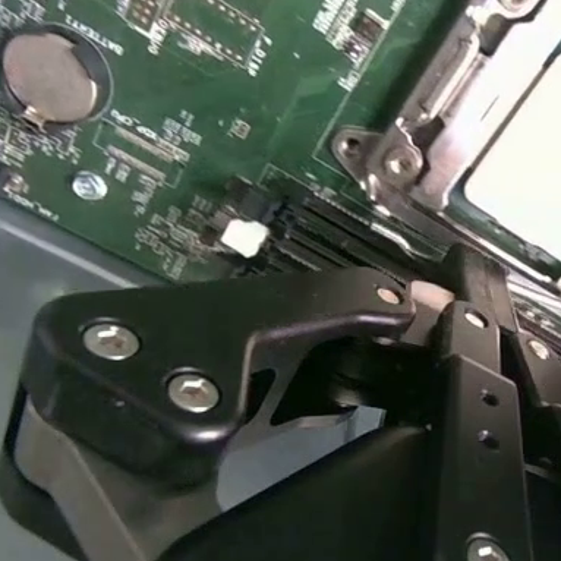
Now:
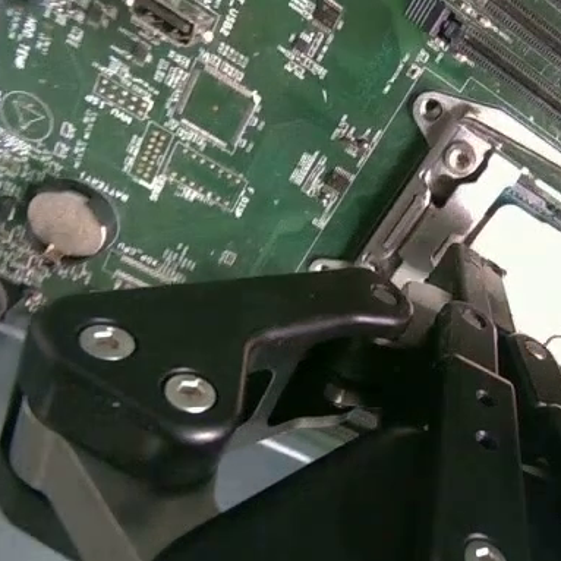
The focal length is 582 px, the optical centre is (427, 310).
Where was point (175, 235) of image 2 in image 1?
[177, 99]
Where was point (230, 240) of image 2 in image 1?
[242, 107]
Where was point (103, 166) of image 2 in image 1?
[93, 7]
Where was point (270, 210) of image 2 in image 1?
[289, 66]
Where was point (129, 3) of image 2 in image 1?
out of view
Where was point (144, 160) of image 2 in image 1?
out of view
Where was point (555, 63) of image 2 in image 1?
out of view
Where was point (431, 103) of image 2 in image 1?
out of view
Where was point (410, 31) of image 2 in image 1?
out of view
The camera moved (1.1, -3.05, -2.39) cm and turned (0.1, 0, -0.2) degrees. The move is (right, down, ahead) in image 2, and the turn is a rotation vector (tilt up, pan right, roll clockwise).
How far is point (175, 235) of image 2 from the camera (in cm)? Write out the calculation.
Same point in image 1: (177, 99)
Lens distortion: small
Without the rotation = (177, 99) rotated by (-0.1, 0, 0.2) degrees = (178, 99)
Parallax in y = 99 - 235 = -136 px
Pixels from centre = 99 - 310 = -211 px
Depth = (focal length * move down - pixels from centre * move ahead) / parallax = (582 * (-3.05) - (-211) * (-2.39)) / (-136) = (-1775.1 - 504.29) / (-136) = -2279.39 / (-136) = 16.8 cm
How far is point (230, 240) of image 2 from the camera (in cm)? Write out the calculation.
Same point in image 1: (242, 107)
Lens distortion: small
Without the rotation = (242, 107) rotated by (-0.1, 0, 0.2) degrees = (243, 107)
Parallax in y = 107 - 240 = -133 px
Pixels from centre = 107 - 310 = -203 px
Depth = (focal length * move down - pixels from centre * move ahead) / parallax = (582 * (-3.05) - (-203) * (-2.39)) / (-133) = (-1775.1 - 485.17) / (-133) = -2260.27 / (-133) = 17.0 cm
